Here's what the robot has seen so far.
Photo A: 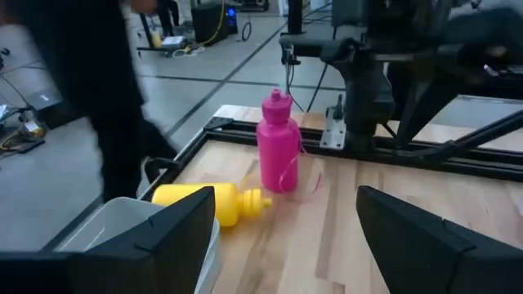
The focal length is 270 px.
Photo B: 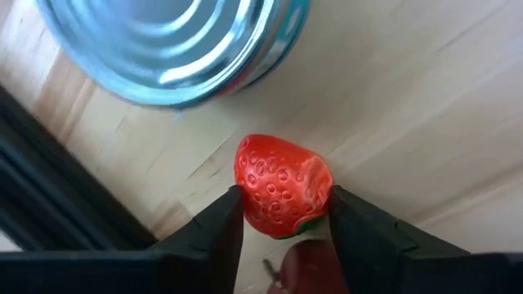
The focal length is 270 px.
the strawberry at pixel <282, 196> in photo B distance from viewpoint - 97 millimetres
